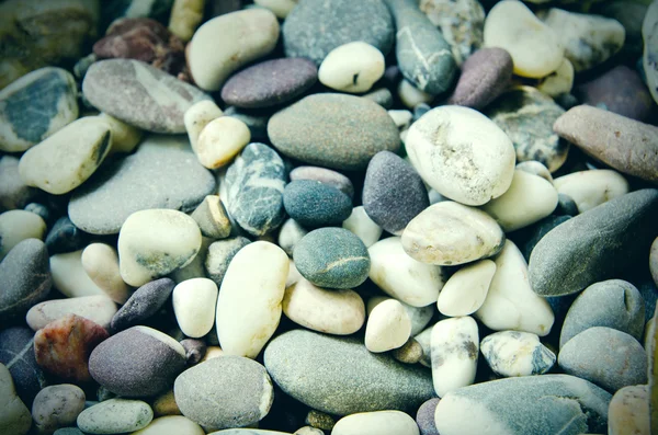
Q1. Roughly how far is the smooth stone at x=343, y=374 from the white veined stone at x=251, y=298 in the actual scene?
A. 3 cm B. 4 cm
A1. B. 4 cm

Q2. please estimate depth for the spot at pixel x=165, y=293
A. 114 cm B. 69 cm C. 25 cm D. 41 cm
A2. C. 25 cm

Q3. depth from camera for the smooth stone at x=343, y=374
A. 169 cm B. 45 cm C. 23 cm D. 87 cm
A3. C. 23 cm

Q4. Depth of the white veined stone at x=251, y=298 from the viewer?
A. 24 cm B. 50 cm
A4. A. 24 cm

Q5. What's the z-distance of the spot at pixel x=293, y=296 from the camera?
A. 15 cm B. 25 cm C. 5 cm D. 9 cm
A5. B. 25 cm

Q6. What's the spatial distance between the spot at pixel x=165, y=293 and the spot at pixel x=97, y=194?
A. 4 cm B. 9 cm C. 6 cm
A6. C. 6 cm

